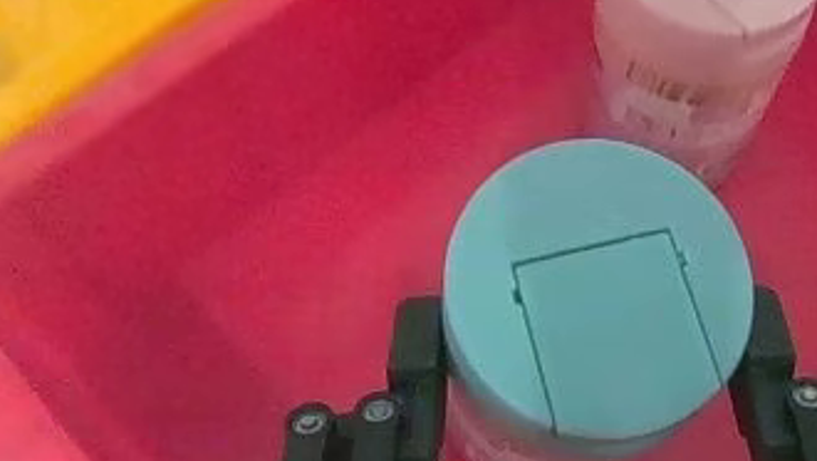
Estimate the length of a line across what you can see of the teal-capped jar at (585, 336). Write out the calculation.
Real size ≈ 4.8 cm
Edges: (555, 442), (639, 147)
Apparent size = √((639 − 555)² + (442 − 147)²) = 307 px
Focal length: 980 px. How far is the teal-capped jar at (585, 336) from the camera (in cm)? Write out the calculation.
Depth = focal length × real size ÷ apparent size = 980 × 4.8 ÷ 307 = 15.3 cm
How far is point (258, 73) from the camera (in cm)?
22.2
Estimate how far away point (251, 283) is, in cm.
24.8
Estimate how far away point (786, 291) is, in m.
0.253
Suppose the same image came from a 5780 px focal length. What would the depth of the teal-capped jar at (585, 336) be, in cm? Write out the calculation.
Depth = focal length × real size ÷ apparent size = 5780 × 4.8 ÷ 307 = 90.4 cm
